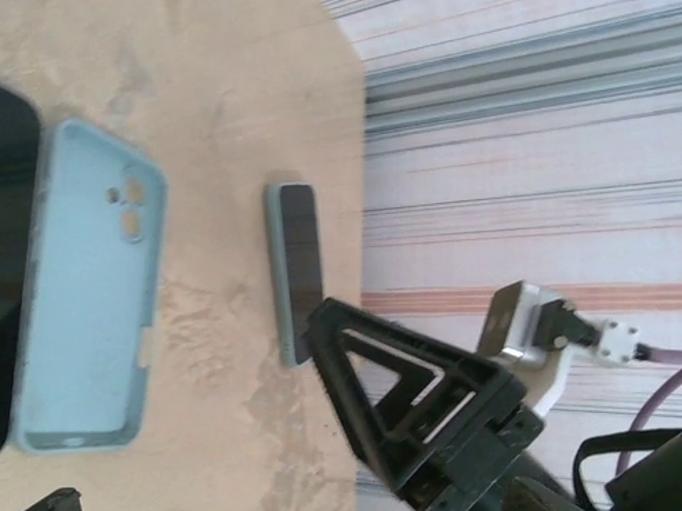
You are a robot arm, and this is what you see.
what length is the case located at (90,286)
Report lengths in centimetres.
=> It's 15.3 cm long.
Say the depth of the case located at (90,286). Report lengths in centimetres.
=> About 25.9 cm from the camera.
